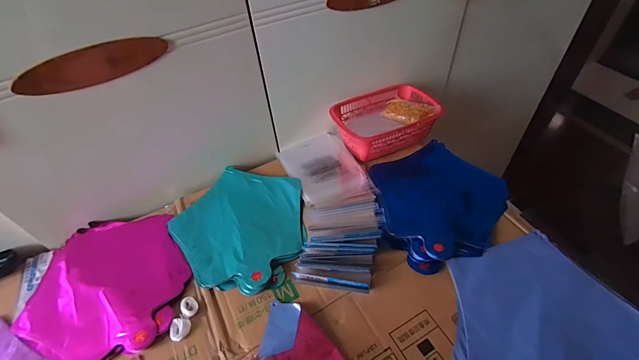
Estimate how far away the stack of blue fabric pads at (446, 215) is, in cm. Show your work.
Endpoints: (384, 231), (506, 183)
Actual size ≈ 23.3 cm
Size in the image = √((506 - 384)² + (231 - 183)²) = 131 px
Focal length ≈ 330 px
Distance from the camera = focal length × actual size / size in the image = 330 × 23.3 / 131 = 58.7 cm
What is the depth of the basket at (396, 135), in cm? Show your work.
Endpoints: (340, 136), (440, 103)
Actual size ≈ 22.5 cm
Size in the image = √((440 - 340)² + (136 - 103)²) = 105 px
Distance from the camera = focal length × actual size / size in the image = 330 × 22.5 / 105 = 70.7 cm
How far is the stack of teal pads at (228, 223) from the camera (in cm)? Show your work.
Endpoints: (168, 232), (306, 232)
Actual size ≈ 24.0 cm
Size in the image = 306 - 168 = 138 px
Distance from the camera = focal length × actual size / size in the image = 330 × 24.0 / 138 = 57.4 cm
